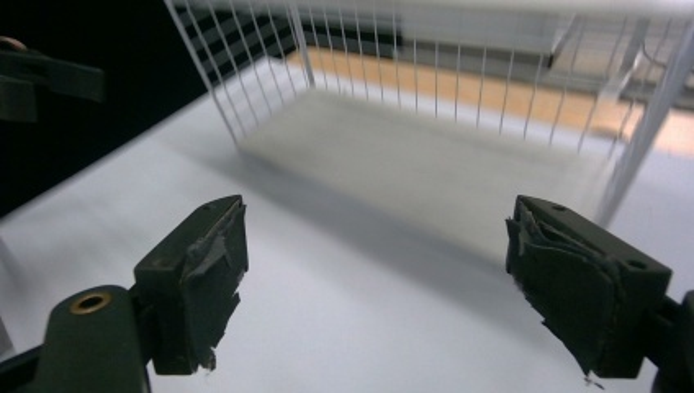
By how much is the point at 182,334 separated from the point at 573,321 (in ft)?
0.258

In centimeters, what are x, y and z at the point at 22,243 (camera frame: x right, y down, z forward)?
(-37.2, 5.3, 40.5)

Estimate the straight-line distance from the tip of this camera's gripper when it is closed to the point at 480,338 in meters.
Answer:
0.183

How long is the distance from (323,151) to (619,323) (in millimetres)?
353

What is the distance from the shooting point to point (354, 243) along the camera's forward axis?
32.4 cm

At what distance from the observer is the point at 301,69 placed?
0.543m

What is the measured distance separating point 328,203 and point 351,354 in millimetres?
153

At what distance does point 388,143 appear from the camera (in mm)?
390

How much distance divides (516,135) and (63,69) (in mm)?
401

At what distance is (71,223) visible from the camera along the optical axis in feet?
1.357

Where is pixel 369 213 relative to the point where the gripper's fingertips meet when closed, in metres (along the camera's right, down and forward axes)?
(0.014, 0.007, 0.233)

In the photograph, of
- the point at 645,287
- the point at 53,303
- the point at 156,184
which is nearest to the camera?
the point at 645,287

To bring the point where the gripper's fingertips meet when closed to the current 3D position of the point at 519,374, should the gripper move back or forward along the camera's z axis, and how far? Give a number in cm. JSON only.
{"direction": "forward", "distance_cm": 11.5}

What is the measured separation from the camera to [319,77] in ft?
1.727

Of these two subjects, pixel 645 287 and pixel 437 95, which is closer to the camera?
pixel 645 287

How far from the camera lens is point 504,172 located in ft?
1.078

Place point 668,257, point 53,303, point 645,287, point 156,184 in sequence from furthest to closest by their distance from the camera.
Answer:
point 156,184 → point 53,303 → point 668,257 → point 645,287

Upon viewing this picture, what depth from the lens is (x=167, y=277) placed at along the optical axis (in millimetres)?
63

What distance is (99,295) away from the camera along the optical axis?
6.2 centimetres

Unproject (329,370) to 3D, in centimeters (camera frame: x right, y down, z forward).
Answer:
(-1.1, 12.4, 25.2)

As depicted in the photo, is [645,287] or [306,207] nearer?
[645,287]

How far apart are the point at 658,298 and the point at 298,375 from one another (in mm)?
238

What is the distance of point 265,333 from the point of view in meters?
0.280

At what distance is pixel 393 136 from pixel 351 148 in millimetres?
49

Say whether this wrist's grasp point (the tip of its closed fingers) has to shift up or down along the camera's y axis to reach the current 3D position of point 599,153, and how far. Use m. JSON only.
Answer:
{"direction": "up", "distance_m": 0.049}

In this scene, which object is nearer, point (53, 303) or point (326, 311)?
point (326, 311)

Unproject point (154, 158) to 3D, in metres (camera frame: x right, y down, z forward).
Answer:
(-0.258, -0.053, 0.478)
